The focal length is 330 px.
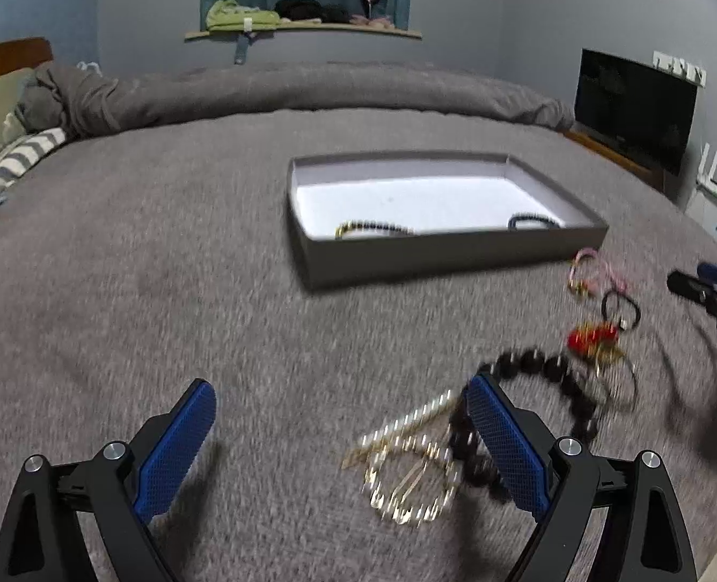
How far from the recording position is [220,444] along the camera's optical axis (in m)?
0.126

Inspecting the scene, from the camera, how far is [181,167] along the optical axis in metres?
0.410

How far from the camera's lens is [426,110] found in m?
0.772

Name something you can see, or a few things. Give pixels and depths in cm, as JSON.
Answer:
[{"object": "tray", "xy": [451, 252], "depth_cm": 22.5}]

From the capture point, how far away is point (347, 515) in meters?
0.107

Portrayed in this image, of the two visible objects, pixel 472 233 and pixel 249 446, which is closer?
pixel 249 446

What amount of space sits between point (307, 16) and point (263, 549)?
2509 millimetres

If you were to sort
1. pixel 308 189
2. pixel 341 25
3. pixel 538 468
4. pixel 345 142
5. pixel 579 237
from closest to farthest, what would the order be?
pixel 538 468
pixel 579 237
pixel 308 189
pixel 345 142
pixel 341 25

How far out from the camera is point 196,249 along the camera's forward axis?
0.816ft

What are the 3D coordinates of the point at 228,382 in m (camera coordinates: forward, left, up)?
(0.154, 0.066, -0.047)

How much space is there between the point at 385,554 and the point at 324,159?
14.00 inches

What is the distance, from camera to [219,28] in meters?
1.459

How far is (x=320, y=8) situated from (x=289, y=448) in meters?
2.528

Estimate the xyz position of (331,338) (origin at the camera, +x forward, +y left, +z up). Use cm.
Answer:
(18.3, 1.5, -2.7)

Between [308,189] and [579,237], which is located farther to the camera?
[308,189]

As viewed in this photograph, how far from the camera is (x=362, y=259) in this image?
8.42 inches

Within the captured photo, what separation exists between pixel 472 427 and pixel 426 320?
77mm

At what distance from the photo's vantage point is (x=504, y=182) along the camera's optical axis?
39.6cm
